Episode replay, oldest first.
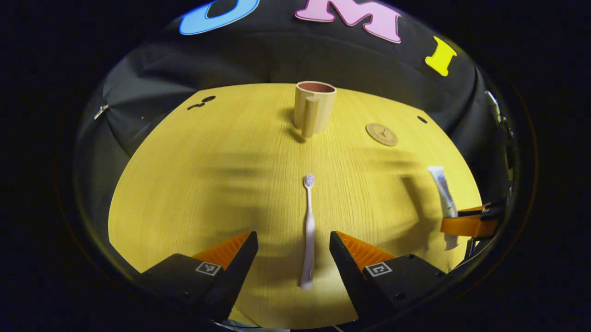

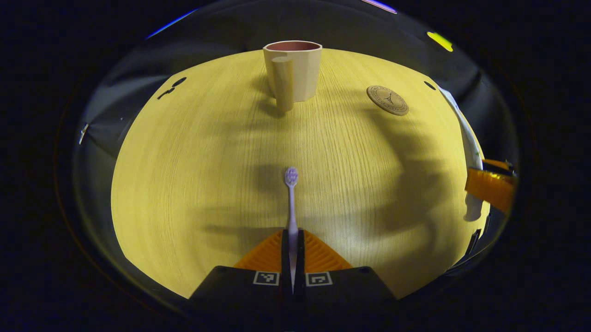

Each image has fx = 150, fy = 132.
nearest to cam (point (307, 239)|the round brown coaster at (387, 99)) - Point (307, 239).
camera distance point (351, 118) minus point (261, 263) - 0.11 m.
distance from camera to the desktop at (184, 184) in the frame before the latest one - 0.19 m.
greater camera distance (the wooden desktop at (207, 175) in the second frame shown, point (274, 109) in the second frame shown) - Point (274, 109) in the second frame shown.
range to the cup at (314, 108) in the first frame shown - 0.21 m.
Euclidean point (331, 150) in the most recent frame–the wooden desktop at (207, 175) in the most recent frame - 0.16 m.
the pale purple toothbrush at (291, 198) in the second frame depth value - 0.15 m.
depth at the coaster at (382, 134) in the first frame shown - 0.30 m.
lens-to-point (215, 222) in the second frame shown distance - 0.14 m.
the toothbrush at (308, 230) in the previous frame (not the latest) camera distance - 0.16 m.
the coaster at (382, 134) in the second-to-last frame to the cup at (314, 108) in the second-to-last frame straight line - 0.20 m.
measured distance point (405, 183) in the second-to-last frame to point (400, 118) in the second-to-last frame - 0.31 m.
